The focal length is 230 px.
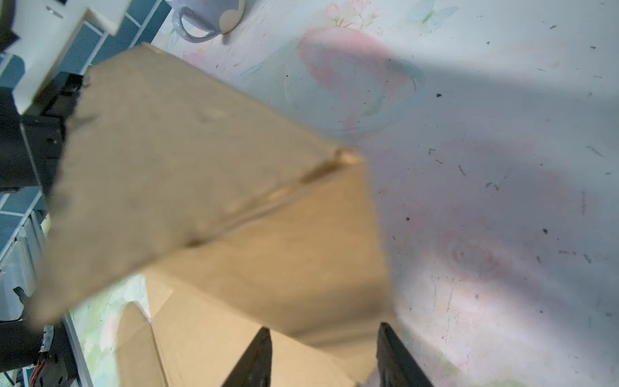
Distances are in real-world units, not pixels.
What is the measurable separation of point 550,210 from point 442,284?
0.095 metres

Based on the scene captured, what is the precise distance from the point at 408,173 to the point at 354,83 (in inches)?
4.83

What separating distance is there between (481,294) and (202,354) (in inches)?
11.20

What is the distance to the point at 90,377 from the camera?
333 mm

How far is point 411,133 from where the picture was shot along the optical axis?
22.5cm

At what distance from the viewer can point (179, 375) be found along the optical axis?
264 mm

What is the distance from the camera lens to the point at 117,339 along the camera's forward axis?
0.328 meters

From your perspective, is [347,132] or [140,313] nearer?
[347,132]

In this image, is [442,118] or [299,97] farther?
[299,97]

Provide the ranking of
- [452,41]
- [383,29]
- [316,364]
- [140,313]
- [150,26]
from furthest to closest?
[150,26], [140,313], [383,29], [452,41], [316,364]

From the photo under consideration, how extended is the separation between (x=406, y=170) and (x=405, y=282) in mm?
96

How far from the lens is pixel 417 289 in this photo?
18.6 cm

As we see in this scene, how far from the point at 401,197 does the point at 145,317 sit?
357mm

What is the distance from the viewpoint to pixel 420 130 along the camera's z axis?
22.2 cm

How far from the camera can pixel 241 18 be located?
1.300ft

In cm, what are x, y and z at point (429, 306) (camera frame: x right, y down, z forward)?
(9.8, 8.6, 17.9)

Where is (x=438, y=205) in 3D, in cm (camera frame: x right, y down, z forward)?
(11.4, 1.0, 19.7)

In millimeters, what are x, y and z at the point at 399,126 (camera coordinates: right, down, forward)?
(93, -63, 232)

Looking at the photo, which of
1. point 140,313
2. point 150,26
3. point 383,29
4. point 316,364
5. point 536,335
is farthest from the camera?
point 150,26

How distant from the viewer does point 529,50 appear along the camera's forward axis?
0.655 feet

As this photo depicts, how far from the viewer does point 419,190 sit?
20.7 cm

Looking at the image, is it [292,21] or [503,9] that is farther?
[292,21]

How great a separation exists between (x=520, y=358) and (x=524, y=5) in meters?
0.286
